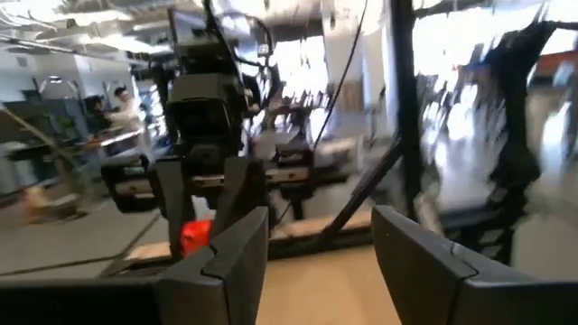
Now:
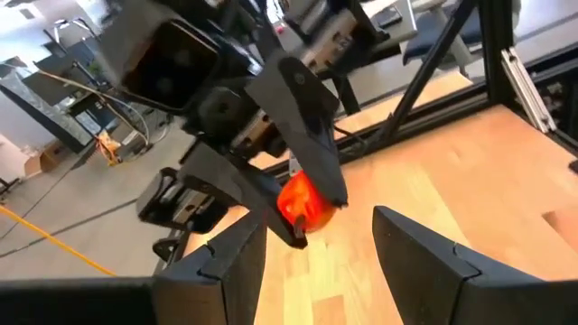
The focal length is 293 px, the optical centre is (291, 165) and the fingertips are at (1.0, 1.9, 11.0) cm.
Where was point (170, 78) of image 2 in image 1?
[197, 119]
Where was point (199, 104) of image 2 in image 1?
[194, 142]
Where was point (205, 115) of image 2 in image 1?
[195, 150]
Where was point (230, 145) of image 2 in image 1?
[190, 178]
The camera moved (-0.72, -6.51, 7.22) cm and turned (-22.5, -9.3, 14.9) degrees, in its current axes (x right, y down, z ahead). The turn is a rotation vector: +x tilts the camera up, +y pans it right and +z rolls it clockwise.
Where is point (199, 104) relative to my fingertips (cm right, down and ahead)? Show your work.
Same point in image 1: (194, 142)
Lens distortion: small
With the camera's turn undone = (194, 142) rotated by (22.5, 9.3, -14.9) degrees = (220, 43)
Parallax in y = 43 - 104 = -61 px
Pixels from centre = 43 - 165 = -122 px
Depth = (focal length × move down - pixels from centre × move ahead) / parallax = (293 × (-6.51) - (-122) × 7.22) / (-61) = (-1907.43 - (-880.84)) / (-61) = -1026.59 / (-61) = 16.8 cm
Right of the camera = (x - centre x) × depth / focal length = (199 - 291) × 16.8 / 293 = -5.3 cm
Down from the camera = (y - centre y) × depth / focal length = (104 - 165) × 16.8 / 293 = -3.5 cm
Offset = (right, down, depth) - fingertips = (-5.3, -3.5, 16.8) - (1.0, 1.9, 11.0) = (-6.3, -5.4, 5.8) cm
Between the fingers? no
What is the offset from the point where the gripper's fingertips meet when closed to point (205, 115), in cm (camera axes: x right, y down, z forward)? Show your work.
Same point in image 1: (195, 150)
Lens distortion: small
With the camera's turn undone = (195, 150) rotated by (22.5, 9.3, -14.9) degrees = (224, 52)
Parallax in y = 52 - 115 = -63 px
Pixels from centre = 52 - 165 = -113 px
Depth = (focal length × move down - pixels from centre × move ahead) / parallax = (293 × (-6.51) - (-113) × 7.22) / (-63) = (-1907.43 - (-815.86)) / (-63) = -1091.57 / (-63) = 17.3 cm
Right of the camera = (x - centre x) × depth / focal length = (205 - 291) × 17.3 / 293 = -5.1 cm
Down from the camera = (y - centre y) × depth / focal length = (115 - 165) × 17.3 / 293 = -3.0 cm
Offset = (right, down, depth) - fingertips = (-5.1, -3.0, 17.3) - (1.0, 1.9, 11.0) = (-6.1, -4.9, 6.3) cm
Between the fingers? no
